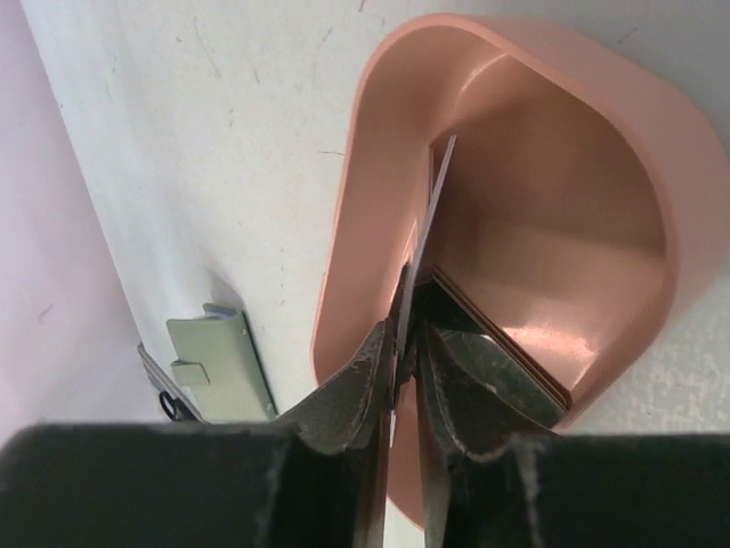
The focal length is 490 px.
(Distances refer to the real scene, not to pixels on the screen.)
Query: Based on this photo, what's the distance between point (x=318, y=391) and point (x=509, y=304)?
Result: 0.100 m.
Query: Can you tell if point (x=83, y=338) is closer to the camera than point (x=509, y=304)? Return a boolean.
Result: False
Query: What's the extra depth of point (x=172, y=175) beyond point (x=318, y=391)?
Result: 0.356 m.
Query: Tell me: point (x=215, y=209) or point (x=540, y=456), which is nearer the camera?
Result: Point (x=540, y=456).
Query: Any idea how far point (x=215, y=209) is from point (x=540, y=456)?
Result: 0.389 m.
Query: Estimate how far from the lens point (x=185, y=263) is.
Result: 0.511 m.
